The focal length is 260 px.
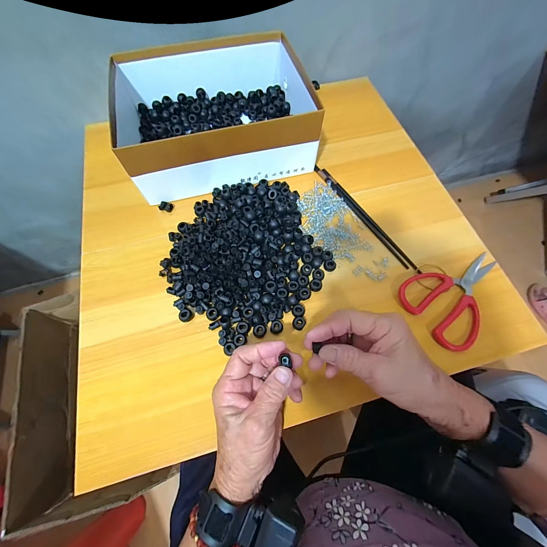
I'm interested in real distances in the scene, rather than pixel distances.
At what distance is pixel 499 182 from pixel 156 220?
1398mm

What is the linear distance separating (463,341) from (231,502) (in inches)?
12.80

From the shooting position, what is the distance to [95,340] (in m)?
0.338

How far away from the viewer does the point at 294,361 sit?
0.272 meters

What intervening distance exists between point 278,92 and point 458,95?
56.4 cm

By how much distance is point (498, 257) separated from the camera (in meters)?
1.055

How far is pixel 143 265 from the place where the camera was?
388 mm

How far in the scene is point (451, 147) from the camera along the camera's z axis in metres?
0.881

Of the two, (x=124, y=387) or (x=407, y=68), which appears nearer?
(x=124, y=387)

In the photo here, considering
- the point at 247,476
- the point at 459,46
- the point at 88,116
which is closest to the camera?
the point at 247,476

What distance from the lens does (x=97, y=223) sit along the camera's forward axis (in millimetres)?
403

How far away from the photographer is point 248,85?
0.506m

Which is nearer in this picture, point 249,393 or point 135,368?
point 249,393

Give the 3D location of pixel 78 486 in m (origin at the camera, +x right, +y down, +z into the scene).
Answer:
(-0.209, 0.228, 0.274)

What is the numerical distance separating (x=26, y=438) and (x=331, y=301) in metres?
0.646

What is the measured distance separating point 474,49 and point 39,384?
4.125ft

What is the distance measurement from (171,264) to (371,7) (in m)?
0.584

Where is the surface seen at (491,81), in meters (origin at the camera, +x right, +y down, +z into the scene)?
(0.587, -0.518, 0.689)

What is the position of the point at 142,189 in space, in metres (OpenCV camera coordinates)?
(-0.200, -0.129, 0.392)

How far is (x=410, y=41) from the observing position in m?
0.546

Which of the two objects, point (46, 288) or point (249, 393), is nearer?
point (249, 393)

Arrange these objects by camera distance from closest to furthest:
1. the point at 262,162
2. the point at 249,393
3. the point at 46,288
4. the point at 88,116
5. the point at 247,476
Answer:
the point at 247,476
the point at 249,393
the point at 262,162
the point at 88,116
the point at 46,288

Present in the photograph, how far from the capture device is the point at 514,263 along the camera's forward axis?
1.023m
